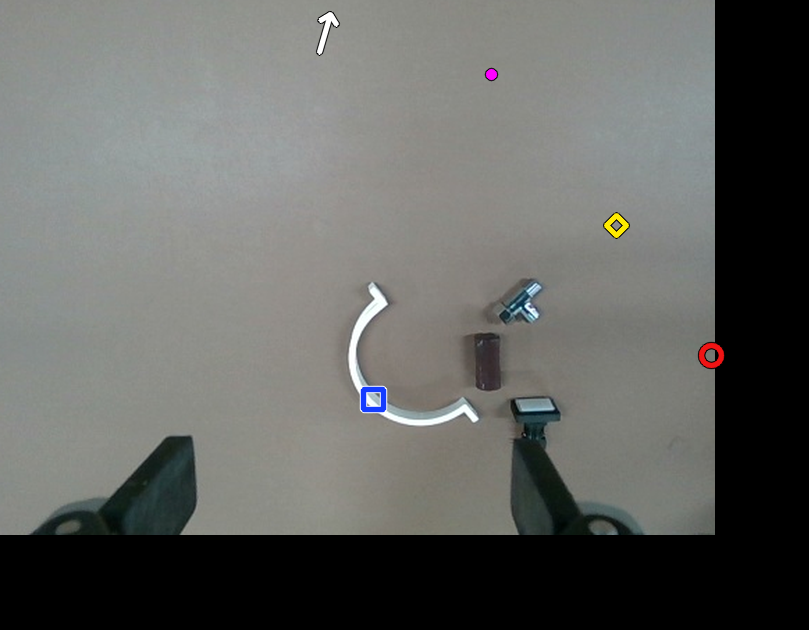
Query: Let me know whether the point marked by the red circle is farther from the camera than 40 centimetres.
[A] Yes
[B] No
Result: A
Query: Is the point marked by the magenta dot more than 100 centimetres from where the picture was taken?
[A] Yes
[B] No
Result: B
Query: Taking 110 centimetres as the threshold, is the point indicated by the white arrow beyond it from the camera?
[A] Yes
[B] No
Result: B
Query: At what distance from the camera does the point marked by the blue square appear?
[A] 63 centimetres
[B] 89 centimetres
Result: A
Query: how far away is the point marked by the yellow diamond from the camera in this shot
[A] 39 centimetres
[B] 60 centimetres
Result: B
